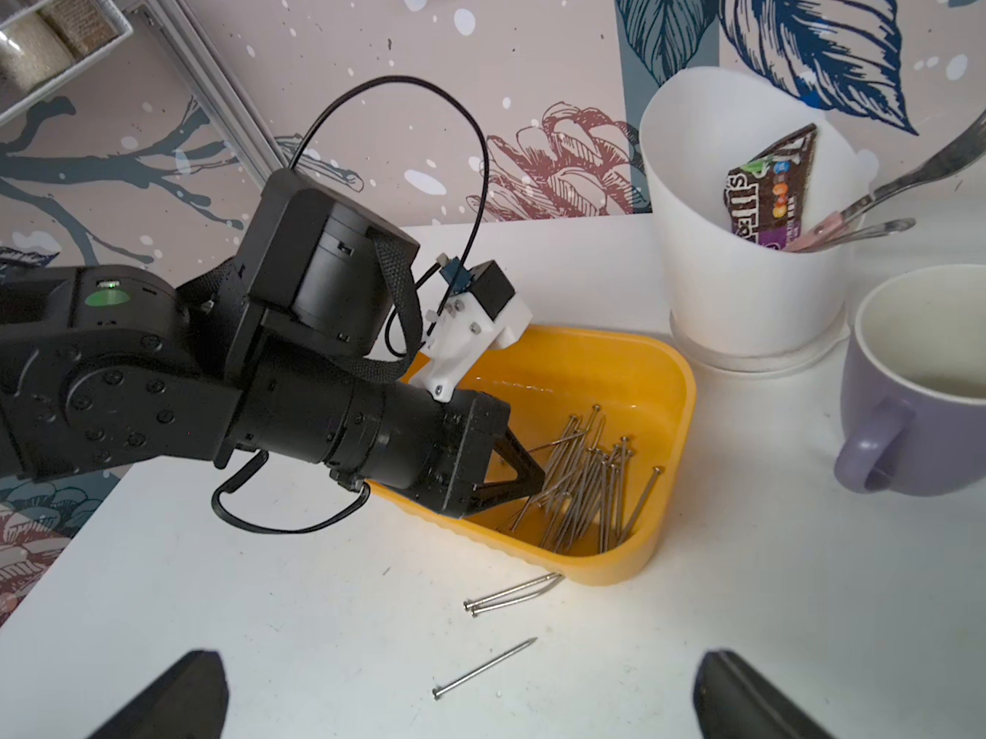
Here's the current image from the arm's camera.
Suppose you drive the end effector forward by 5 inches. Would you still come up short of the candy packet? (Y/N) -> Y.
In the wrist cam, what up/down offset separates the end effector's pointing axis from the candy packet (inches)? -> Up by 2.2 inches.
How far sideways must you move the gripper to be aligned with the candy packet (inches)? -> Right by 8.4 inches.
